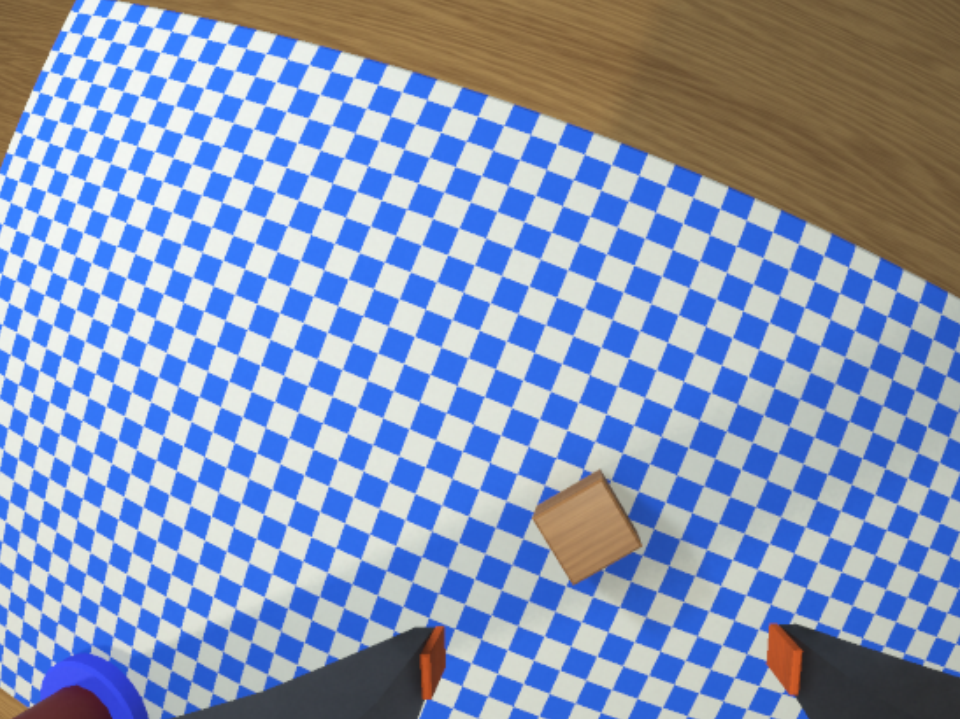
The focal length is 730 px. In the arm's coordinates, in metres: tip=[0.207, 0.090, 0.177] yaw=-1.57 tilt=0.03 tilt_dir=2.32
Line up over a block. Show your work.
Block: pixel (587, 526)
Going straight down, the gripper lands at: (592, 497)
Error right in the image ≈ -0.003 m
Error up in the image ≈ -0.015 m
Image right, in the arm's axes = (cos(yaw), sin(yaw)) = (cos(-1.57), sin(-1.57)) = (0.001, -1.000)
Image up, in the arm's axes = (-sin(yaw), cos(yaw)) = (1.000, 0.001)
Move = error right · image right + error up · image up = -0.003 · (0.001, -1.000) + (-0.015) · (1.000, 0.001) = (-0.015, 0.003) m
Target = tip + move = (0.207, 0.090) + (-0.015, 0.003) = (0.192, 0.093) m
Distance to move = √((-0.015)² + 0.003²) = 0.015 m
Already lined up (within 0.02 m)? 0.015 < 0.02, so yes
